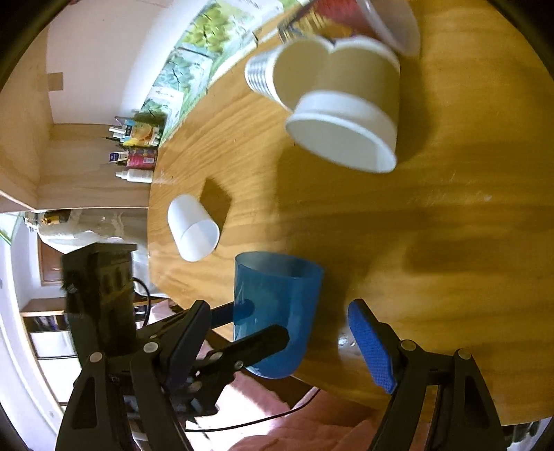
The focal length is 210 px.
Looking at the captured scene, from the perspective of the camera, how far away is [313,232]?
0.182 meters

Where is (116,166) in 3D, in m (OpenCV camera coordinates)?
(-0.543, -0.263, 0.518)

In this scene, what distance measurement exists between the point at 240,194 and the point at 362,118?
0.188 metres

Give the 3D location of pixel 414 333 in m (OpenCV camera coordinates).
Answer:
(0.097, 0.063, 0.121)

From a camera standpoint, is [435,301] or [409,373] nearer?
[409,373]

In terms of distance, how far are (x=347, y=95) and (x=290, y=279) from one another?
113 mm

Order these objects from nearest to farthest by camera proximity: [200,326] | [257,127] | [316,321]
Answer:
[200,326]
[316,321]
[257,127]

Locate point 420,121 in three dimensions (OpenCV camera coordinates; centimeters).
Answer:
(10.1, -8.8, 10.9)

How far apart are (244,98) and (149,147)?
1.659 ft

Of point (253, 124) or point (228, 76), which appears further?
point (228, 76)

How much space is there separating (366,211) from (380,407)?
0.170m

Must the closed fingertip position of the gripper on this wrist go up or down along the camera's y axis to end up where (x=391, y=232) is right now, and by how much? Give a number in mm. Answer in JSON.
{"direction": "up", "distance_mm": 45}

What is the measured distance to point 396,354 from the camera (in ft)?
0.228

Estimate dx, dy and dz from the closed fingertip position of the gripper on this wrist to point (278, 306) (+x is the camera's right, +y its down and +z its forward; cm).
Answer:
(-0.2, 0.4, 0.7)

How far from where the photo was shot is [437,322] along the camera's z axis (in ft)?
0.362

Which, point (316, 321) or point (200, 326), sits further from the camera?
point (316, 321)

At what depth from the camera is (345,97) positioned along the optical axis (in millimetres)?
85

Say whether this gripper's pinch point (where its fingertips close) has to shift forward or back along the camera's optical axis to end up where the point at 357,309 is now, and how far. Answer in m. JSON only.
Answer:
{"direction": "back", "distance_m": 0.024}

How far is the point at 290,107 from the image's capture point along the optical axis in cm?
13.9

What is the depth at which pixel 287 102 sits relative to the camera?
13.6 centimetres

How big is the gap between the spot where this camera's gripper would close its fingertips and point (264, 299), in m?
0.014

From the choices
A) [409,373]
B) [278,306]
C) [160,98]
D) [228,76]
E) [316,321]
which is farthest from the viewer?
[160,98]

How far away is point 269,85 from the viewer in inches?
5.06

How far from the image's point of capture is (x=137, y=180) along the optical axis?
1.862ft

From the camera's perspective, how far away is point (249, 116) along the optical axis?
0.777 ft

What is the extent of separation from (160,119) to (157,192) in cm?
26.2

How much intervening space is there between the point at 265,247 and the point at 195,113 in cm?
35.2
